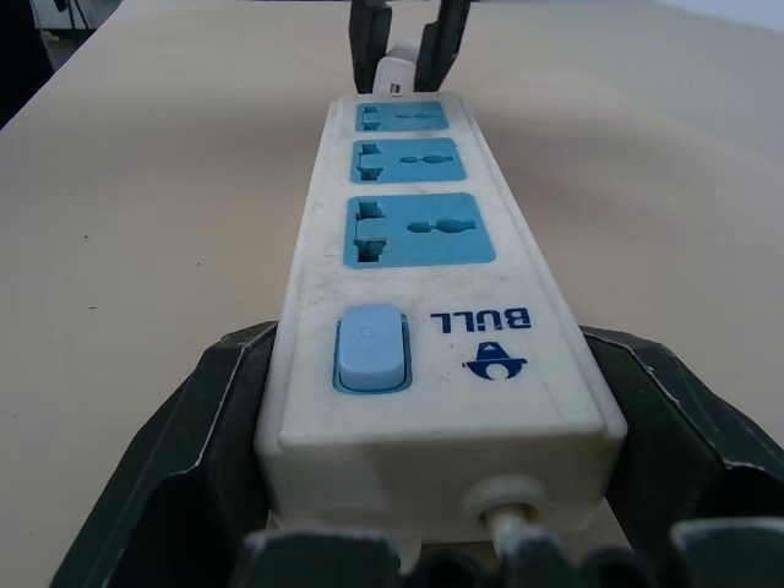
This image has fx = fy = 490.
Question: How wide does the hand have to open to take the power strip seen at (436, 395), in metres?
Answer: It measures about 0.052 m.

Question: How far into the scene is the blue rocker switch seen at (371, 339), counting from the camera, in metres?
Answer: Estimated at 0.076 m.

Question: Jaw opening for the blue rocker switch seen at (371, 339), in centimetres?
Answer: Approximately 1.0 cm.

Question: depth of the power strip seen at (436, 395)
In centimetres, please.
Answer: Depth: 7.1 cm.

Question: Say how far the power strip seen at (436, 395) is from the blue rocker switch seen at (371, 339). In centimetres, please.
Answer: 1.3 cm

